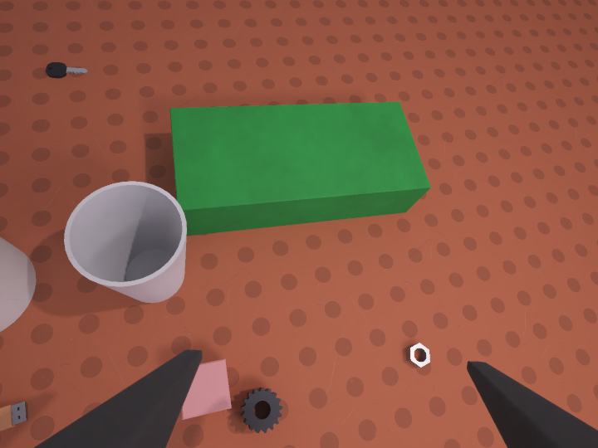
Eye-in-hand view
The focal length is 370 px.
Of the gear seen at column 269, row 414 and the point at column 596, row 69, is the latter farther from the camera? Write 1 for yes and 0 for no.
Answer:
1
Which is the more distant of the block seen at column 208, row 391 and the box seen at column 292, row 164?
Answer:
box
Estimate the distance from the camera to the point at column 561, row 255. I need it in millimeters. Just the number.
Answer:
439
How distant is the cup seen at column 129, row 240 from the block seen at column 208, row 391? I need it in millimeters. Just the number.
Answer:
143
